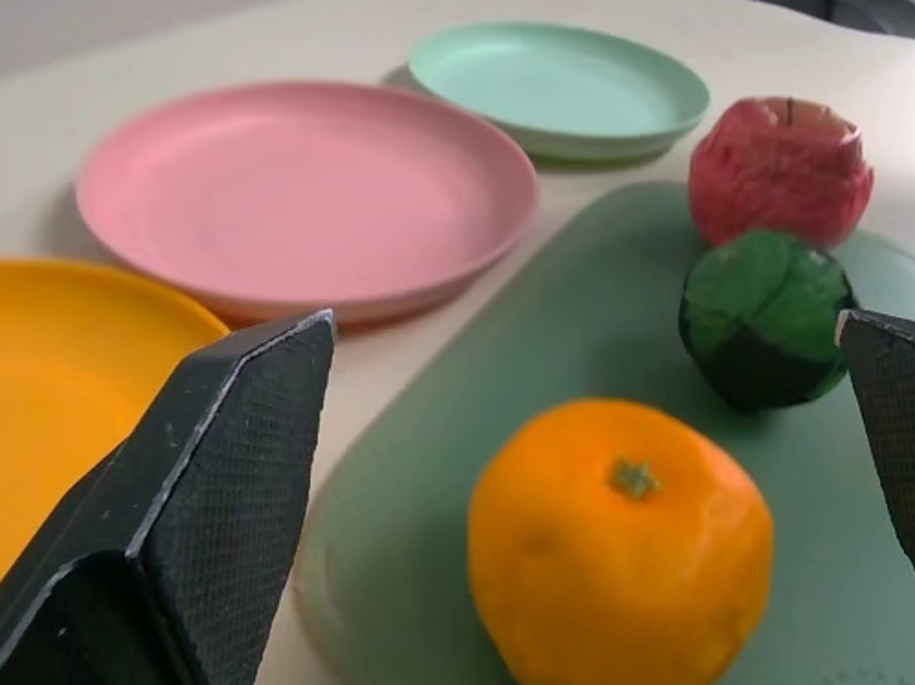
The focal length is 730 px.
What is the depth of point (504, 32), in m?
0.53
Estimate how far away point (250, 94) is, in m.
0.37
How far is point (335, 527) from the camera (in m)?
0.20
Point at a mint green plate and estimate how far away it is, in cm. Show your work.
Pixel: (577, 94)
Endpoints: (410, 69), (702, 114)
Span in pixels = √((702 - 410)² + (114 - 69)²) = 295 px
Physical span ≈ 18.0 cm
Depth = focal length · physical span / span in pixels = 730 · 18.0 / 295 = 44.5 cm
